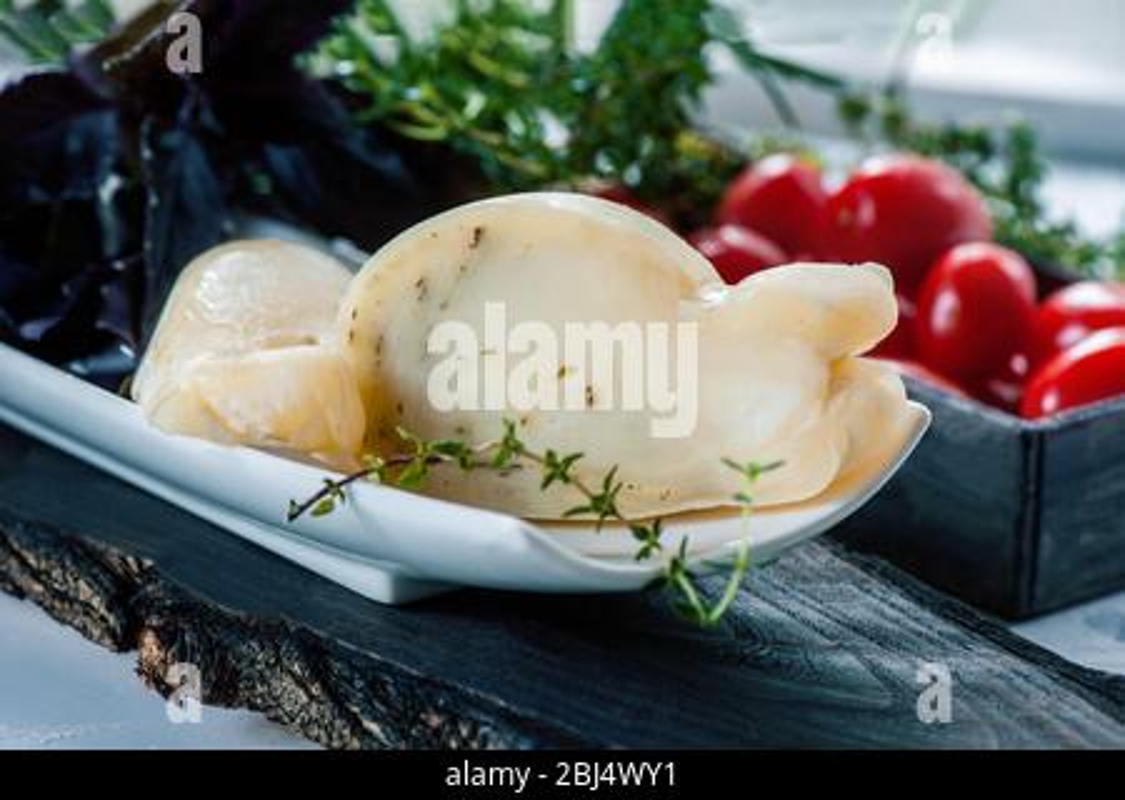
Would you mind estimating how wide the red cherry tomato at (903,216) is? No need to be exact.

35 mm

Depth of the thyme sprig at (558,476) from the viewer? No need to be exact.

588 mm

